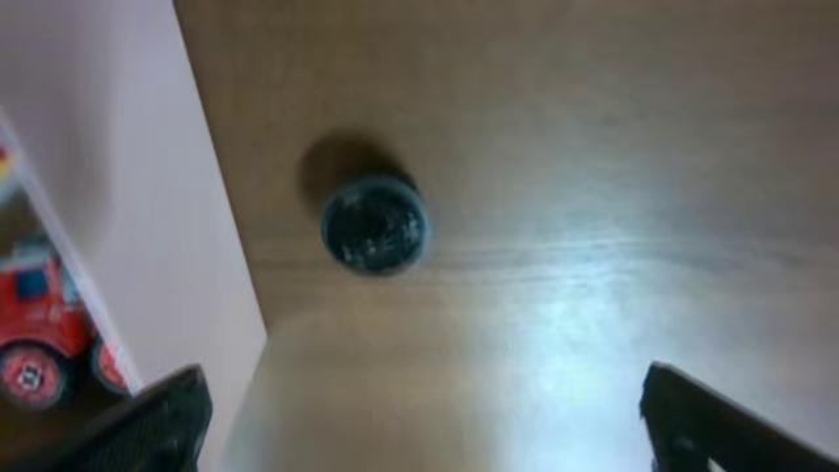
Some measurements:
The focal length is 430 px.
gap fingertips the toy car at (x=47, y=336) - 18.7 cm
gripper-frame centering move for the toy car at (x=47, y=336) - left: 16.4 cm / down: 4.8 cm
